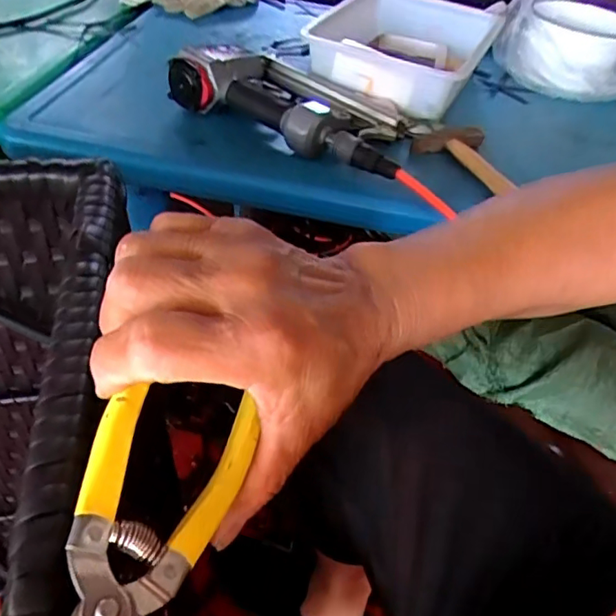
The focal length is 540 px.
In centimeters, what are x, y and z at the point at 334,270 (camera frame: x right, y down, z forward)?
(1.1, -1.6, 23.2)

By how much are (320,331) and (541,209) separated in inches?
5.67

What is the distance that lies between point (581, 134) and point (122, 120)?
61.0 cm

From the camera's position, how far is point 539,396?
96.5cm

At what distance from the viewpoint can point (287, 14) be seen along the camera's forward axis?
1025 mm

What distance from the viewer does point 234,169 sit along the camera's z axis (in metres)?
0.574

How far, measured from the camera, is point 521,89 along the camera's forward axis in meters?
0.791

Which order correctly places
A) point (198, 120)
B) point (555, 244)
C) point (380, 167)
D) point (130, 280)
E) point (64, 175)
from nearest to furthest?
point (130, 280) < point (555, 244) < point (64, 175) < point (380, 167) < point (198, 120)

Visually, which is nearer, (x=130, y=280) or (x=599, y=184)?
(x=130, y=280)

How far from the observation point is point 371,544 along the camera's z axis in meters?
0.409

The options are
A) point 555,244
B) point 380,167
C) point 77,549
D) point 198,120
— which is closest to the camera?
point 77,549

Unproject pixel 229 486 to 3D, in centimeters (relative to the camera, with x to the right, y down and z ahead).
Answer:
(-2.7, 6.2, 18.7)

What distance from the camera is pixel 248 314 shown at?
0.178m

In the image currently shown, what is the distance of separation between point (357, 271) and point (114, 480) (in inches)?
4.88

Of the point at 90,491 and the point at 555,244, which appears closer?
the point at 90,491

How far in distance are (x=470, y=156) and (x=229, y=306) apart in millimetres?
510

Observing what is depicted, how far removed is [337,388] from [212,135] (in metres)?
0.474

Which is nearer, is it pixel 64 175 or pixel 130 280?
pixel 130 280

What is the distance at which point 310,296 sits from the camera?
20.1 cm

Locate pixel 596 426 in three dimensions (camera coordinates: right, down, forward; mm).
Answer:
(502, 206, 944)

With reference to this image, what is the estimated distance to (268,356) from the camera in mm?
178

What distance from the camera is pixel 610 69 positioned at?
75.2cm

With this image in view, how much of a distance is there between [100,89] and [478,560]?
2.122 ft
